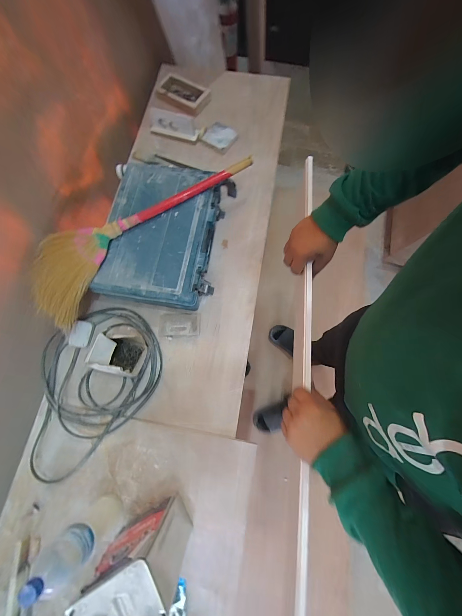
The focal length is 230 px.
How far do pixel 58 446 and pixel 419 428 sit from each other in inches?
32.79

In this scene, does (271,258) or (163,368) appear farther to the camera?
(271,258)

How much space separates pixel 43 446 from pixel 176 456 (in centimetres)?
37.5

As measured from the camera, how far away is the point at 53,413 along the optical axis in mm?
667

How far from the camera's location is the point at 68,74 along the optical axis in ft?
2.365

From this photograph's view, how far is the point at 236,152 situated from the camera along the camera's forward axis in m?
0.914

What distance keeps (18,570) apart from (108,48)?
1.593 meters

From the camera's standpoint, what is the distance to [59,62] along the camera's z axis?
688 millimetres

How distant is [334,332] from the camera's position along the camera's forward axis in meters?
0.755

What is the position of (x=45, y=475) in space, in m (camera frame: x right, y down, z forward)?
(-0.508, 0.457, 0.636)

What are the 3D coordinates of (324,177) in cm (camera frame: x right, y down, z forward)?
(56.4, -78.4, 140.3)

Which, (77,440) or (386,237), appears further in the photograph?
(386,237)

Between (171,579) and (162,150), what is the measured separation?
1.353 metres

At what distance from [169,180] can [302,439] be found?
2.676 feet

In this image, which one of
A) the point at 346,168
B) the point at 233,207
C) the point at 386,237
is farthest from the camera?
the point at 346,168

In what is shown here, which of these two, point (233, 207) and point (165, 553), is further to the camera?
point (233, 207)

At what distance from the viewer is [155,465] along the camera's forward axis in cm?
64.5

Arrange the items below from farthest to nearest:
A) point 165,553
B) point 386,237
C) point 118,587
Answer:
point 386,237
point 165,553
point 118,587

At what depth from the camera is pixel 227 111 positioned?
0.977 m

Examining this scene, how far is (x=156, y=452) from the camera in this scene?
0.656 m

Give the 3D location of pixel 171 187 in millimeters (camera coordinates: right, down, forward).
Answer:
(-196, -399, 771)

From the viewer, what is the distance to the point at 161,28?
3.110 ft

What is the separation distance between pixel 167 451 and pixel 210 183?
31.97 inches
